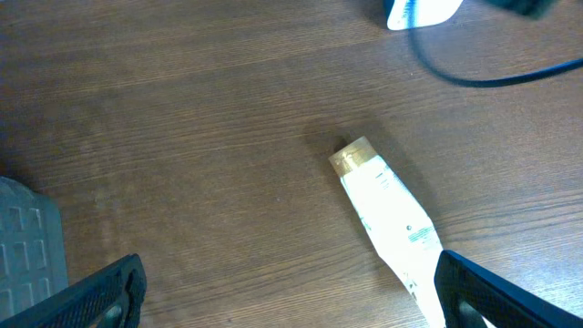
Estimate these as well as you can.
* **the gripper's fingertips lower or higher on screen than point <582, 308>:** Higher.
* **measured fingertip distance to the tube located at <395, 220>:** 23.8 centimetres.
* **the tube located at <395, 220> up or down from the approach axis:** Down.
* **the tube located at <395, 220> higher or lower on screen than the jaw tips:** Higher.
